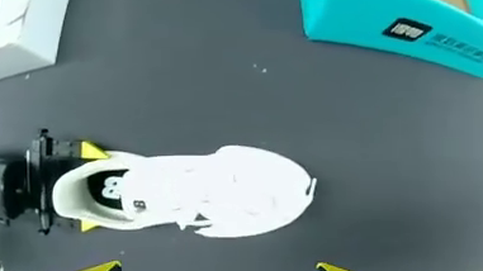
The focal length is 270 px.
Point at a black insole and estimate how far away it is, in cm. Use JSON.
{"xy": [104, 184], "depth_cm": 31.6}
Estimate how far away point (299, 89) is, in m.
0.33
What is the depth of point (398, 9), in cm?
20.6
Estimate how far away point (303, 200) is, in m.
0.28
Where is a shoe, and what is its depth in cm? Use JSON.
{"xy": [238, 191], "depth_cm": 26.6}
